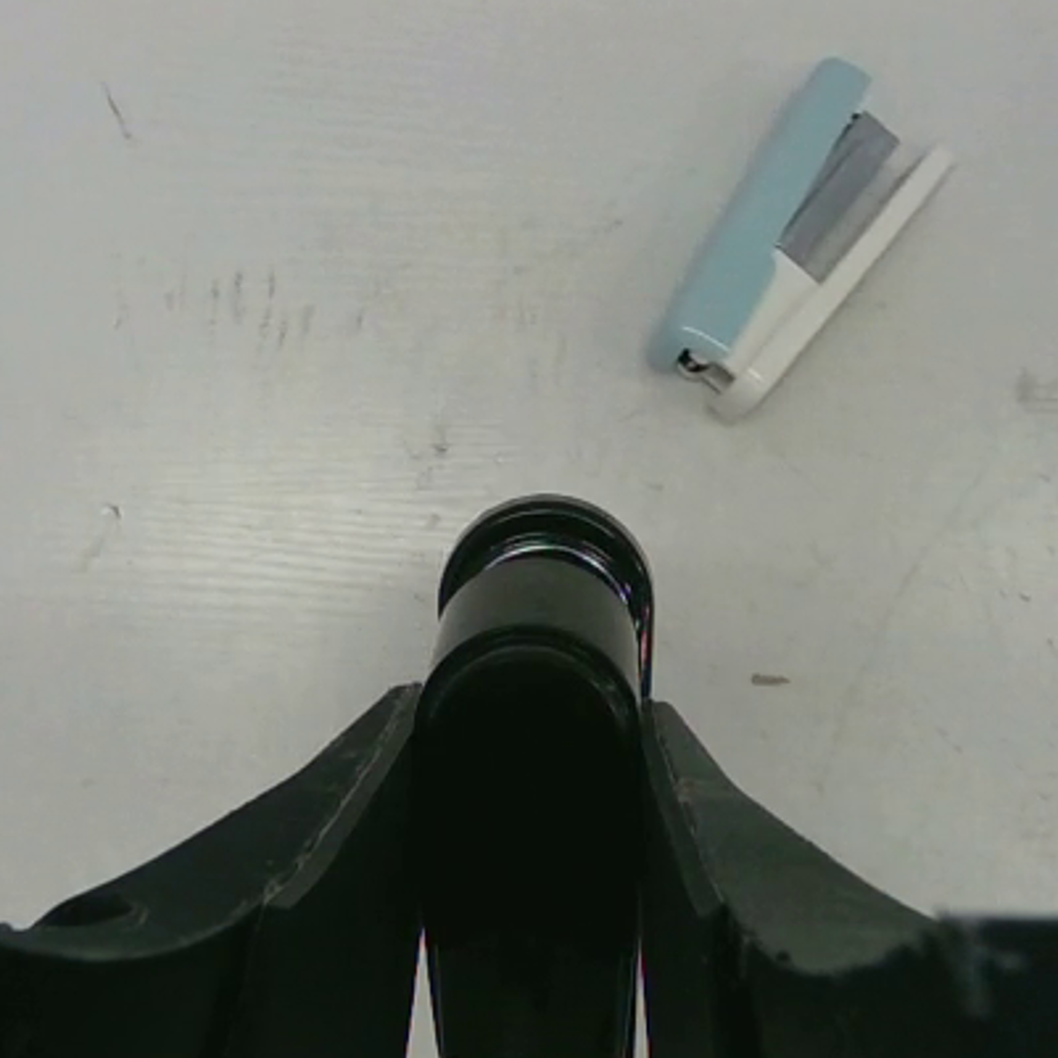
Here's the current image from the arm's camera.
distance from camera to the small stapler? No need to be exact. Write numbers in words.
twelve inches
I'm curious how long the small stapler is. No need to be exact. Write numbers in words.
four inches
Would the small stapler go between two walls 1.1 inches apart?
no
